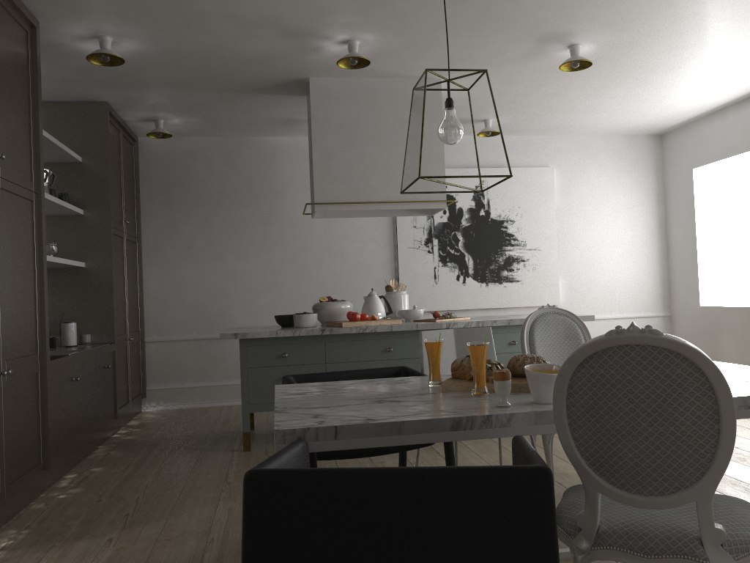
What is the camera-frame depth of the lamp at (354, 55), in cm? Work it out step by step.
Edges: (336, 62), (370, 62)
Physical size across the view ≈ 19.5 cm
Size in the image = 370 - 336 = 34 px
Focal length ≈ 650 px
Depth = focal length × physical size / size in the image = 650 × 19.5 / 34 = 372.8 cm
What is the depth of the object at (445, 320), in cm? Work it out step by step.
Edges: (413, 320), (470, 318)
Physical size across the view ≈ 37.9 cm
Size in the image = √((470 - 413)² + (320 - 318)²) = 57 px
Depth = focal length × physical size / size in the image = 650 × 37.9 / 57 = 432.2 cm
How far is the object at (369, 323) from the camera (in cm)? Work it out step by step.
Edges: (326, 325), (402, 321)
Physical size across the view ≈ 48.4 cm
Size in the image = √((402 - 326)² + (325 - 321)²) = 76 px
Depth = focal length × physical size / size in the image = 650 × 48.4 / 76 = 413.9 cm
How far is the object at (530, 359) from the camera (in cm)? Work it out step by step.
Edges: (511, 376), (542, 357)
Physical size across the view ≈ 12.6 cm
Size in the image = √((542 - 511)² + (376 - 357)²) = 36 px
Depth = focal length × physical size / size in the image = 650 × 12.6 / 36 = 227.5 cm
